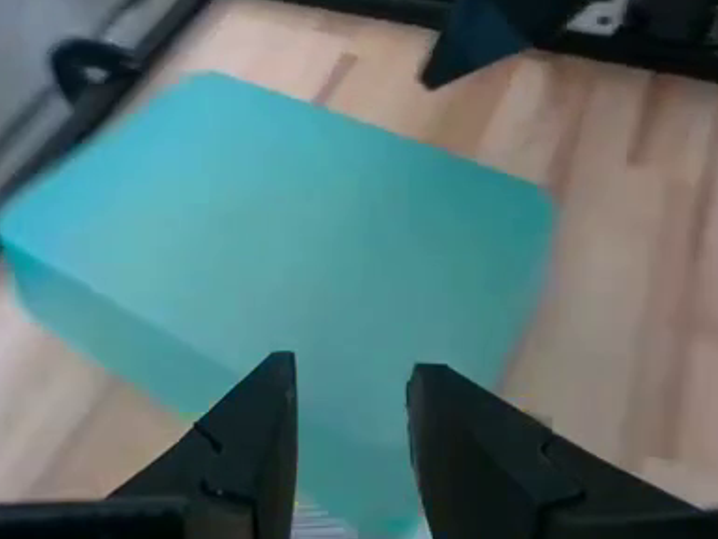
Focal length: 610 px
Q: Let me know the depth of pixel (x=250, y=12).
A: 523 mm
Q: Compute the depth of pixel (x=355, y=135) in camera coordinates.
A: 321 mm
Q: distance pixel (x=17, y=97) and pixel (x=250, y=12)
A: 1788 mm
